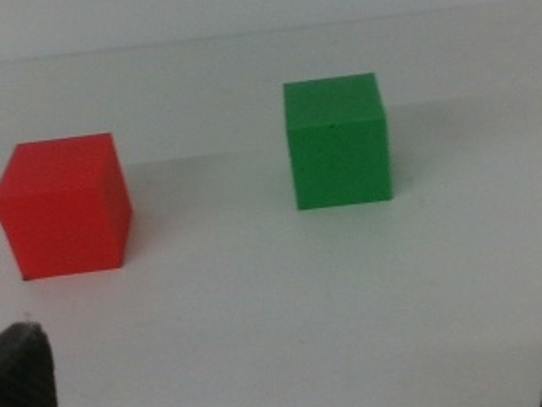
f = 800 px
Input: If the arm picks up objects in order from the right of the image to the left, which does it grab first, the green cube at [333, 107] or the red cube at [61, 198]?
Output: the green cube
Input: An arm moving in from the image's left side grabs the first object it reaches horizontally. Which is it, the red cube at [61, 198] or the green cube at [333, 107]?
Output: the red cube
